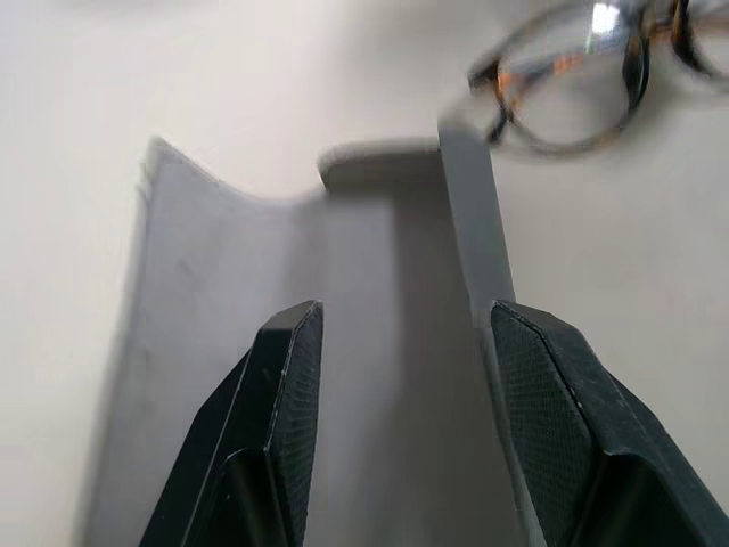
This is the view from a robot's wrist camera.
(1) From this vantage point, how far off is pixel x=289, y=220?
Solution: About 17 cm.
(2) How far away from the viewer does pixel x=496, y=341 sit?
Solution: It's about 10 cm away.
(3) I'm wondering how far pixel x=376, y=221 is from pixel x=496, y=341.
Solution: About 8 cm, straight-line.
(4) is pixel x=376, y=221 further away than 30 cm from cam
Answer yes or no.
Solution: No.
